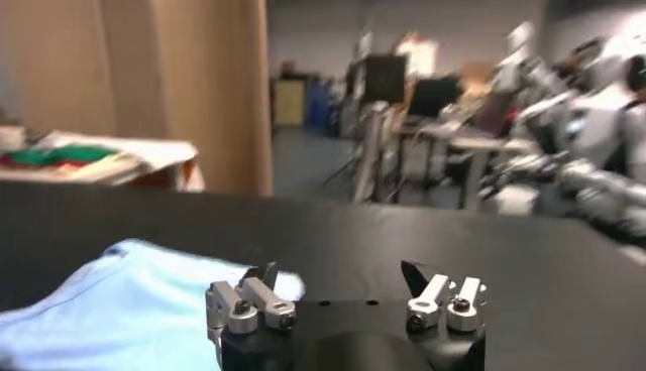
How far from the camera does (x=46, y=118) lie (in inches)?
79.33

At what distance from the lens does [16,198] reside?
0.697 m

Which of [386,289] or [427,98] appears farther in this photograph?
[427,98]

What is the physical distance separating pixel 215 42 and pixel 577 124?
192.3cm

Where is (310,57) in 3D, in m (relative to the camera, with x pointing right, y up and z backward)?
(-0.300, 2.782, -6.954)

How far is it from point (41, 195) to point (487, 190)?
6.511 ft

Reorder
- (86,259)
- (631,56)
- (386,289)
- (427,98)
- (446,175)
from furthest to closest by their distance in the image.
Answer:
(446,175) > (427,98) > (631,56) > (86,259) > (386,289)

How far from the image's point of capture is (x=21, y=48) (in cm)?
187.4

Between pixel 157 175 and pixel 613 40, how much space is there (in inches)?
80.29

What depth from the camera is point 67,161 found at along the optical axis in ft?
2.868

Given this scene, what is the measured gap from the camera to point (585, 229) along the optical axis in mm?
618

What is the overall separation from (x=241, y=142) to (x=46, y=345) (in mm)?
1875

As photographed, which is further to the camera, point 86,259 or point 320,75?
point 320,75

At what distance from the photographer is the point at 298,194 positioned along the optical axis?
10.793ft

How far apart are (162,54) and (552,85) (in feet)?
8.360

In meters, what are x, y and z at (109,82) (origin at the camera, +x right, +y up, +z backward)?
(-1.361, 0.685, -2.080)

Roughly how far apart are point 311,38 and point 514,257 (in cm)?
713.7

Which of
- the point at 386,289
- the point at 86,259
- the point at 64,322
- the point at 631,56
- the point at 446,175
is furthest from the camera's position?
the point at 446,175

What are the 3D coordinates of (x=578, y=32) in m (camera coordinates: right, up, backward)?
(4.469, 2.772, -5.775)

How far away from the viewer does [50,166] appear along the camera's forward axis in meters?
0.867

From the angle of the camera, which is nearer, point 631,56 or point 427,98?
point 631,56

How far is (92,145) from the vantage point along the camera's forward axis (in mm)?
1036

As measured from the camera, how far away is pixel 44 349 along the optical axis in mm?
289
